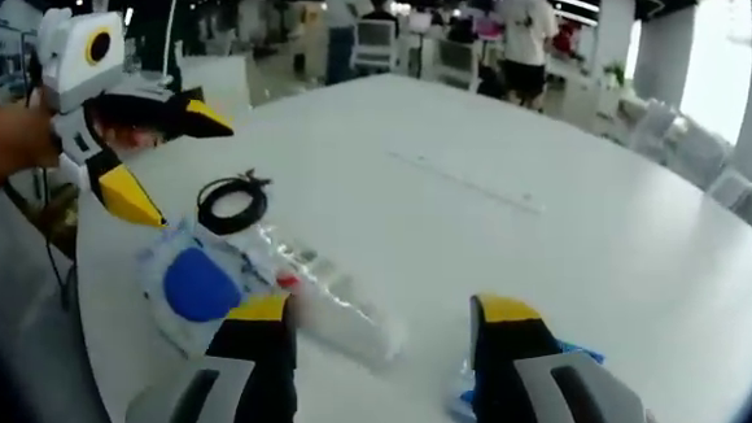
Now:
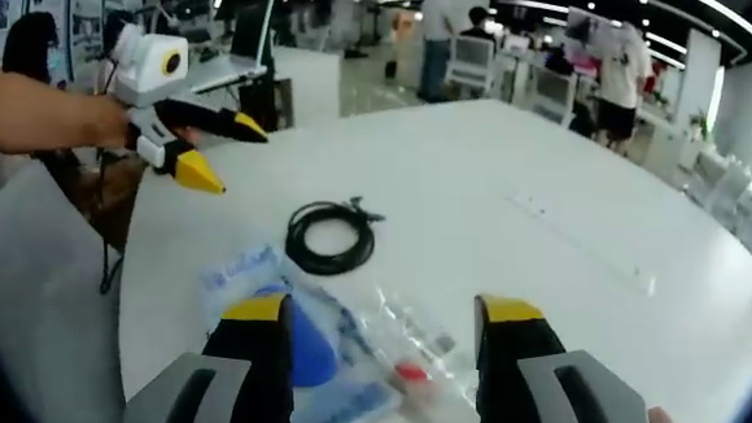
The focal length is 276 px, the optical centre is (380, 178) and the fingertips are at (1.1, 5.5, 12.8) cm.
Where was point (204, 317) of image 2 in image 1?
[142, 287]
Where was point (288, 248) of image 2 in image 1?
[199, 218]
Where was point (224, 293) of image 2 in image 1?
[155, 263]
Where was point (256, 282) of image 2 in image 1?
[177, 247]
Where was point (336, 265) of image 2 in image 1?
[236, 223]
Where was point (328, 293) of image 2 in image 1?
[231, 244]
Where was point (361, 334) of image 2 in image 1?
[256, 269]
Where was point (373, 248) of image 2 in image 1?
[266, 206]
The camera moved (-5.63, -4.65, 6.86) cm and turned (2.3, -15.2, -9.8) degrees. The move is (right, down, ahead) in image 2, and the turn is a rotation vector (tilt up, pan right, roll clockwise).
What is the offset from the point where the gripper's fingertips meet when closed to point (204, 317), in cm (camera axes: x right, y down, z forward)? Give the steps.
In image 1: (142, 287)
Lens distortion: too large to triangulate
Depth by eye ≈ 20.7 cm
Right of the camera ≈ -17.5 cm
Down from the camera ≈ 13.9 cm
From the fingertips = (right, down, depth) - fingertips = (-17.5, 13.9, 20.7) - (1.1, 5.5, 12.8) = (-18.6, 8.4, 7.9) cm
Between the fingers? no
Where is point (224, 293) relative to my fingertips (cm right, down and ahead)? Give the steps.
In image 1: (155, 263)
Lens distortion: too large to triangulate
Depth by eye ≈ 22.8 cm
Right of the camera ≈ -15.7 cm
Down from the camera ≈ 11.7 cm
From the fingertips = (right, down, depth) - fingertips = (-15.7, 11.7, 22.8) - (1.1, 5.5, 12.8) = (-16.8, 6.2, 10.0) cm
Between the fingers? no
